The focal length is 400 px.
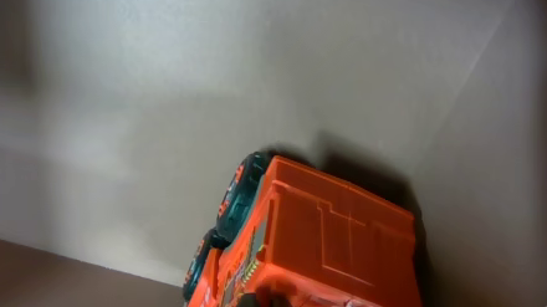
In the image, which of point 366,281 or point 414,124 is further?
point 414,124

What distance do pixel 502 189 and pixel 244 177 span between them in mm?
75

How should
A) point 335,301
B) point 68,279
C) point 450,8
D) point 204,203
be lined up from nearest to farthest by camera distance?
point 335,301, point 450,8, point 204,203, point 68,279

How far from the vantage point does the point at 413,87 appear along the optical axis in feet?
0.446

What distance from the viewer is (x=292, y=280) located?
0.096 meters

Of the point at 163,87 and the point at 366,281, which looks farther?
the point at 163,87

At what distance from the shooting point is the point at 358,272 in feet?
0.345

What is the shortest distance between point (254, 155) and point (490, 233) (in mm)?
75

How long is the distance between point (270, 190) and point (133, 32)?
0.235ft

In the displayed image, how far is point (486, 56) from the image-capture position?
12.5cm

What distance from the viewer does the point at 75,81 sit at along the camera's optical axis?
14.7 cm

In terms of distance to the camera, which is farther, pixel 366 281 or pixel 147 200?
pixel 147 200

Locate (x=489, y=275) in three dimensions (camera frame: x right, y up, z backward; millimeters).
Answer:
(52, -29, -96)

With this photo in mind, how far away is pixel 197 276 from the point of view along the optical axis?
0.147 m

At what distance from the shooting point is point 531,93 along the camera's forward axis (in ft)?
0.324

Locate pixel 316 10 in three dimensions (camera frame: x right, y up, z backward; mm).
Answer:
(13, 44, -125)

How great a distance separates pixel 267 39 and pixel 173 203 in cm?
8.4

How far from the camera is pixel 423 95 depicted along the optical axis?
0.449 ft

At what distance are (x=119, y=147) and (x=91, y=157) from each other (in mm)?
15

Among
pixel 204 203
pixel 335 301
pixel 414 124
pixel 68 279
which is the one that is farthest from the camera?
pixel 68 279

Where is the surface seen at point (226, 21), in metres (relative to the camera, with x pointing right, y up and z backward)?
(-0.015, 0.042, -0.130)

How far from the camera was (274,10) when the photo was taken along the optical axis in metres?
0.126
